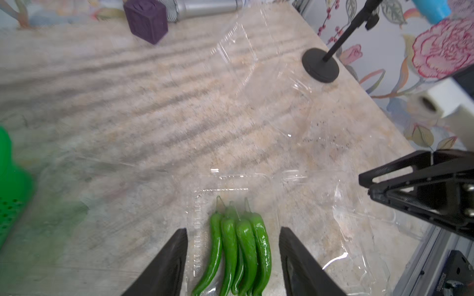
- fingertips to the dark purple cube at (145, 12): 15.6 in
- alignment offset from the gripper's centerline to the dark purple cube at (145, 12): left: 6.6 in / up: 6.1 in
